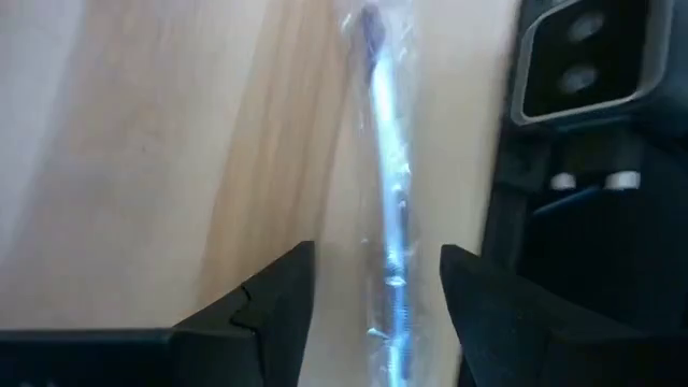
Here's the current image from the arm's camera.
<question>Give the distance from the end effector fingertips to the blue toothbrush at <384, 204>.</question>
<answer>19 mm</answer>
